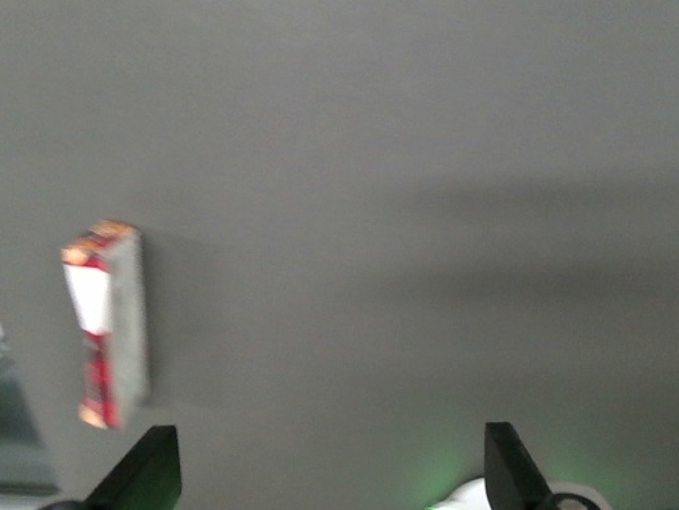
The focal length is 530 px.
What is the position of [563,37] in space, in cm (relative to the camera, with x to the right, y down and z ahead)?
(21.2, -20.6, 48.4)

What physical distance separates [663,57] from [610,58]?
0.048m

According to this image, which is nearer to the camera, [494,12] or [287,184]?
[494,12]

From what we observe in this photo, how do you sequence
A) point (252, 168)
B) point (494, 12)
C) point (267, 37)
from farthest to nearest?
point (252, 168), point (267, 37), point (494, 12)

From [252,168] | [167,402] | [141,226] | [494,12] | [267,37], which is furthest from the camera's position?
[167,402]

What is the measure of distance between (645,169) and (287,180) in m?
0.374

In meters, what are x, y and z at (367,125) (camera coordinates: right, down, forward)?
(0.029, -0.135, 0.545)

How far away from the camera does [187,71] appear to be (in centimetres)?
55.4

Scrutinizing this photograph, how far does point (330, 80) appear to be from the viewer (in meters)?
0.534

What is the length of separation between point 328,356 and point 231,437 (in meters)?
0.201

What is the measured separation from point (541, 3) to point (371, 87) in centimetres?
17.6

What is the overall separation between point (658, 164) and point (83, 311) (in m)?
0.622

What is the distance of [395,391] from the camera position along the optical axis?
26.17 inches

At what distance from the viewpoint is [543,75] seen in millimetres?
499

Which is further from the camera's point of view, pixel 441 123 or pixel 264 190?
pixel 264 190

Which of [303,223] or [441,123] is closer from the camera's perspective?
[441,123]

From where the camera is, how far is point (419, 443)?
27.15 inches

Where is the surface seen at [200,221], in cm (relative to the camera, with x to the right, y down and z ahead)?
(-16.0, -3.9, 61.7)

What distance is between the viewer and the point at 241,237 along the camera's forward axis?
61.7cm

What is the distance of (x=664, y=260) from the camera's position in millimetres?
547

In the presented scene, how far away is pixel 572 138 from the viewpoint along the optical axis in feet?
1.693

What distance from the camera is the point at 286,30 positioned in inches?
20.58

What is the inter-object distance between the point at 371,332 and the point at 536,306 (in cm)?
19.6
